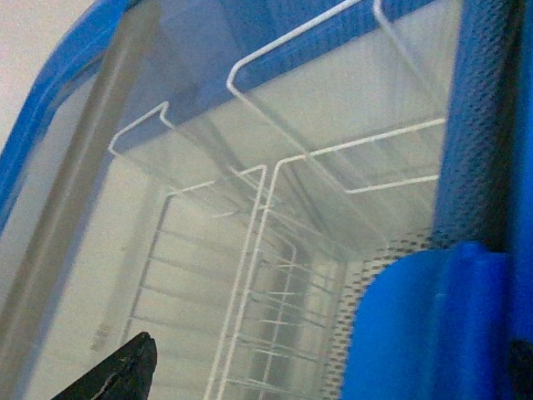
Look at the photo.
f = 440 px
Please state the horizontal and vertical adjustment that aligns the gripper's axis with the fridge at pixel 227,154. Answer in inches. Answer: Left by 3.0 in / down by 2.6 in.
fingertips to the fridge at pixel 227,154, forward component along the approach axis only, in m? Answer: About 0.378 m.
